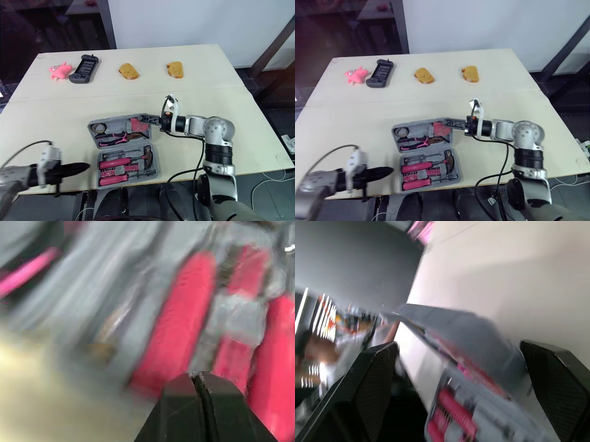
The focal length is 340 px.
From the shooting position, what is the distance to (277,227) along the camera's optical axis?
9.38 inches

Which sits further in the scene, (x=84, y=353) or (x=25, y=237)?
(x=25, y=237)

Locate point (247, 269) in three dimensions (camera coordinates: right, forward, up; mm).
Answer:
(58, 199, 36)

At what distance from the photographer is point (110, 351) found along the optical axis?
0.14 m

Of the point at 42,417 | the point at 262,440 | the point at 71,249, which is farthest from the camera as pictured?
the point at 71,249

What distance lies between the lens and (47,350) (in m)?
0.14

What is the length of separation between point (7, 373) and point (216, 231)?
149 millimetres

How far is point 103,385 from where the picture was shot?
13.1cm

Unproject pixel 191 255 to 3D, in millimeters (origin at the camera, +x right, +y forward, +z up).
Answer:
(25, 193, 42)

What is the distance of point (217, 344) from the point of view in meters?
0.16

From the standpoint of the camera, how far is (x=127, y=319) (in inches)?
6.29

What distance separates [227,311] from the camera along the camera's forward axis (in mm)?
174

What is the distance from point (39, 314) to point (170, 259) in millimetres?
78

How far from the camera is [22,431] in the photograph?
4.99 inches

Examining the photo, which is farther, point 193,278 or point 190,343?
point 193,278

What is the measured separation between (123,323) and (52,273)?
0.04m

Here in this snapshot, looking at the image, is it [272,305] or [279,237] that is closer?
[272,305]

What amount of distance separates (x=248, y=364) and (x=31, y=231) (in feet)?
0.40

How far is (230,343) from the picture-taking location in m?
0.16

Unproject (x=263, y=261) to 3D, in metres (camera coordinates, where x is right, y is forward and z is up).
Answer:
(0.071, 0.209, 0.043)

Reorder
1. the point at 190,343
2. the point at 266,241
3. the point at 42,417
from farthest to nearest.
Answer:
1. the point at 266,241
2. the point at 190,343
3. the point at 42,417

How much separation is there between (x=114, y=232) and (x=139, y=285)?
3.9 centimetres

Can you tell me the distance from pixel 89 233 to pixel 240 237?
9.6 centimetres
